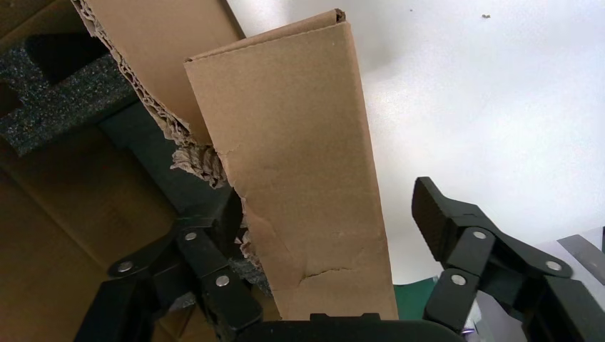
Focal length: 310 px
Give the depth of the spot at pixel 17,199 relative to the camera. Use millimeters. A rough figure will do. Answer: 337
What is the distance between the camera and the spot at pixel 83,60, in millimeters? A rough figure will do. Answer: 320
Find the depth of the spot at pixel 476,40. Use millimeters. A rough figure will do. Answer: 313
How far from the camera would you say the spot at pixel 108,154 is, in millimeters? A rough figure will do. Answer: 401
Does the spot at pixel 93,92 or the spot at pixel 573,184 sit farther from the camera? Answer: spot at pixel 573,184
Estimate the distance from the camera to the spot at pixel 456,32. Use millimeters. A rough figure will do. Answer: 309
